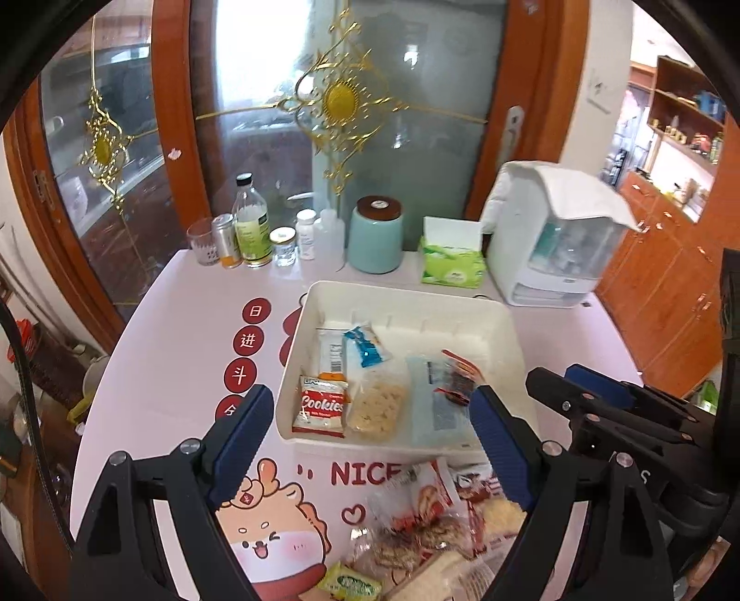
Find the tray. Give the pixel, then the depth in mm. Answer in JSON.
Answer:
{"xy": [511, 333], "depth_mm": 385}

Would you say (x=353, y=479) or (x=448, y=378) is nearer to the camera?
(x=353, y=479)

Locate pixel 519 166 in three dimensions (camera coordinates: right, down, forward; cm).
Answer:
(26.8, -26.0, 40.2)

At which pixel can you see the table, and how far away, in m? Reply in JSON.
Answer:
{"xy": [185, 333], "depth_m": 0.439}

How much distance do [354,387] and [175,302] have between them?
40.4 cm

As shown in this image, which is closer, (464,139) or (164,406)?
(164,406)

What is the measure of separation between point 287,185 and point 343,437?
0.492 meters

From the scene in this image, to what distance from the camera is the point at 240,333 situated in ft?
1.484

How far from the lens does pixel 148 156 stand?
3.597 feet

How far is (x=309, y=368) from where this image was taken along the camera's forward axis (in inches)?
15.97

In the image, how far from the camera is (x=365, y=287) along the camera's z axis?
1.393 feet

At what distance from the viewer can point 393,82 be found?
39.1cm

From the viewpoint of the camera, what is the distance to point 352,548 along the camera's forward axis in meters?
0.251

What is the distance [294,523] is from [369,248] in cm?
46.8

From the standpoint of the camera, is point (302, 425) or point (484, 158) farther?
point (484, 158)

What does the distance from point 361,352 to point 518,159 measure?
51.0 cm

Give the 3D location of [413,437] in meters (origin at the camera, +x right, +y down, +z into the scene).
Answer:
(0.059, 0.161, 0.342)

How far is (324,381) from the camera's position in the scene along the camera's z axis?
0.369m

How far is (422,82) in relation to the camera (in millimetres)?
390
